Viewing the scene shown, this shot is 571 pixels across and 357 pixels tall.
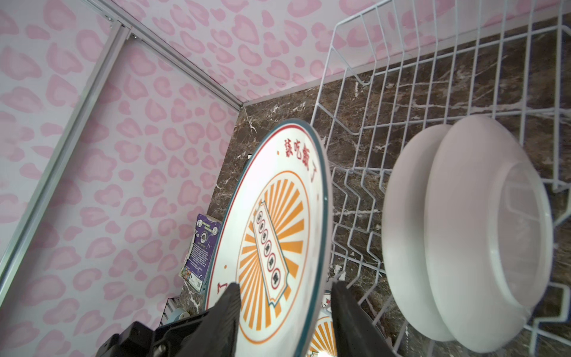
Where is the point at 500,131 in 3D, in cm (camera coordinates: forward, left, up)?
(17.1, -18.6, 3.8)

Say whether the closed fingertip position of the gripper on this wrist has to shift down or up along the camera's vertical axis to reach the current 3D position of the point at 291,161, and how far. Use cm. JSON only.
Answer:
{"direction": "up", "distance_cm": 6.4}

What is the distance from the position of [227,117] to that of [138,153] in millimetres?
341

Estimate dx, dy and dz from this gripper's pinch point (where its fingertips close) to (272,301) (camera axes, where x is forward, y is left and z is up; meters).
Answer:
(0.036, 0.006, -0.024)

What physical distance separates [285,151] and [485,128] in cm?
16.7

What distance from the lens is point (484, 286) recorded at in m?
0.14

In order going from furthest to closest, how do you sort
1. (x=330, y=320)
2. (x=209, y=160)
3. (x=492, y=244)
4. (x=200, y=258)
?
(x=209, y=160)
(x=200, y=258)
(x=330, y=320)
(x=492, y=244)

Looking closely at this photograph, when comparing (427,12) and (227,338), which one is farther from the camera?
(427,12)

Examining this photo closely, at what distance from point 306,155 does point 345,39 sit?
1.372 ft

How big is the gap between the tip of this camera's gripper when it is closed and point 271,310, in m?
0.04

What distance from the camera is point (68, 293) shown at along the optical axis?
21.08 inches

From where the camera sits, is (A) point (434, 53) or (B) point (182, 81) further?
(B) point (182, 81)

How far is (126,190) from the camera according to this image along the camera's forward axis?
606 millimetres

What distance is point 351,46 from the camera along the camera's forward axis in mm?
446

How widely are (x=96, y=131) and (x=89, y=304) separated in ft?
1.50

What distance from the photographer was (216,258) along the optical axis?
8.82 inches

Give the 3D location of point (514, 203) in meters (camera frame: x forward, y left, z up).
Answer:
(0.149, -0.173, -0.017)

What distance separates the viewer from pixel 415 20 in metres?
0.35

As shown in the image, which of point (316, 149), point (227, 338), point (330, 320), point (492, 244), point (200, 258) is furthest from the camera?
point (200, 258)

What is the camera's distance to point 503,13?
0.31m

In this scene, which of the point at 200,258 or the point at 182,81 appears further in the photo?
the point at 182,81

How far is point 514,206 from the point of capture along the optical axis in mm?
149

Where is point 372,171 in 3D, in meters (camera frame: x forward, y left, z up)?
(0.363, -0.162, 0.013)

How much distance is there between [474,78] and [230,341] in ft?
1.45

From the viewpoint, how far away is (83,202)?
542mm

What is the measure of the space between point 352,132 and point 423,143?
25.8 cm

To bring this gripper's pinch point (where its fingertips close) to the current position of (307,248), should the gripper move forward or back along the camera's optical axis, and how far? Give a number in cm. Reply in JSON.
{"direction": "forward", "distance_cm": 2.3}
